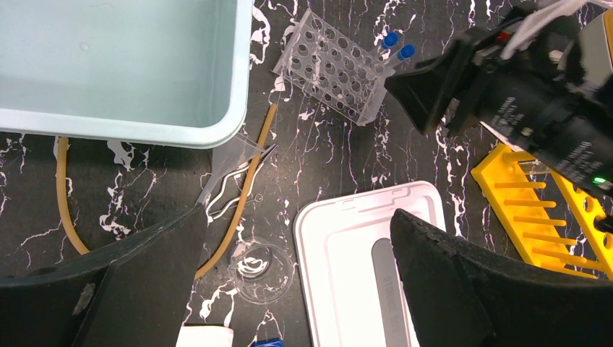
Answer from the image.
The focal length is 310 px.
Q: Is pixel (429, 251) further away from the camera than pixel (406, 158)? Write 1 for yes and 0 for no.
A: 0
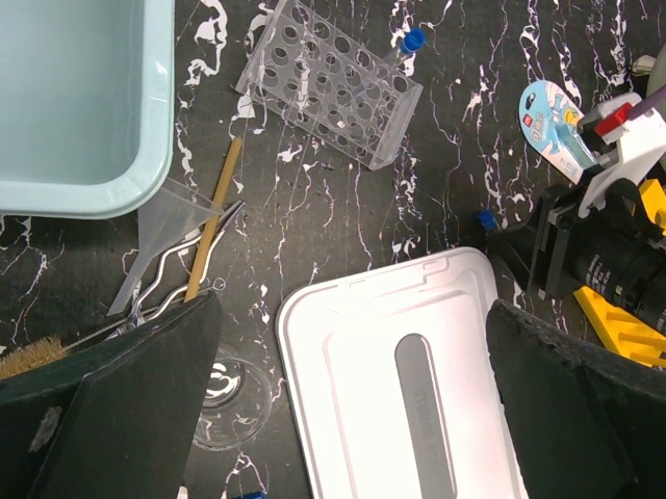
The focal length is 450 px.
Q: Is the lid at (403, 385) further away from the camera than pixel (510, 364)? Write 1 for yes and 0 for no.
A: 1
